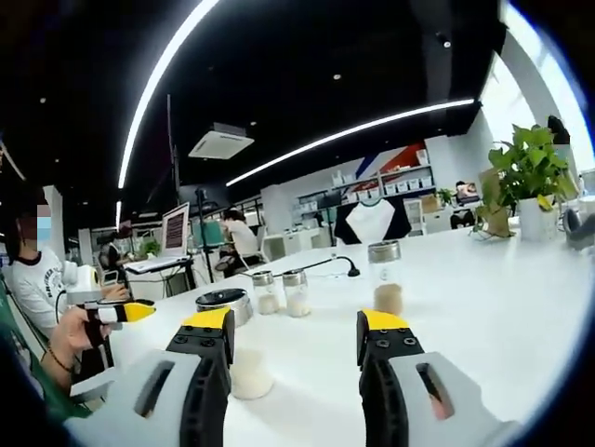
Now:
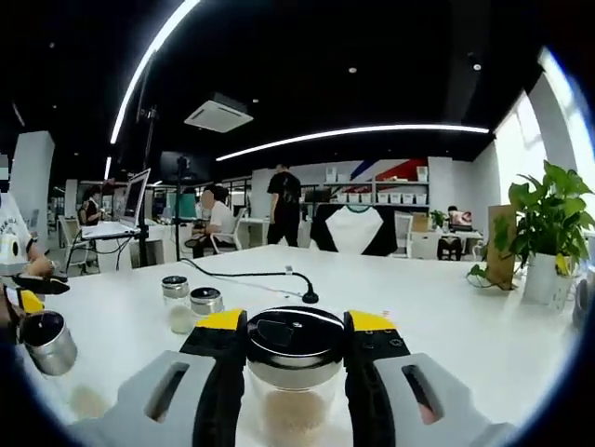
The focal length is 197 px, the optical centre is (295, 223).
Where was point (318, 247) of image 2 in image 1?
[344, 242]
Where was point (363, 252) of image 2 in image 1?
[384, 239]
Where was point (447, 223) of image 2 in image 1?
[455, 198]
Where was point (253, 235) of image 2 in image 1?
[274, 250]
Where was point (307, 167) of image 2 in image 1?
[312, 175]
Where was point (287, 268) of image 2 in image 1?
[332, 255]
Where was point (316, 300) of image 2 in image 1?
[358, 273]
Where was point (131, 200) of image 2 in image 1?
[172, 233]
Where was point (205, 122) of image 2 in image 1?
[209, 152]
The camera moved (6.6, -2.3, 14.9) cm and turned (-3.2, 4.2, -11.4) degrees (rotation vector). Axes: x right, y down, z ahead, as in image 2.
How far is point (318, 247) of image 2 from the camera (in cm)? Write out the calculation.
Match in image 1: (344, 242)
Lens distortion: small
With the camera's turn undone = (344, 242) rotated by (3.2, -4.2, 11.4) degrees = (325, 239)
Disparity in y = 239 - 247 = -8 px, too small to triangulate
Depth: about 105.5 cm
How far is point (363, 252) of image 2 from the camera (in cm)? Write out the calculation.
Match in image 1: (384, 239)
Lens distortion: too large to triangulate
Depth: about 93.3 cm
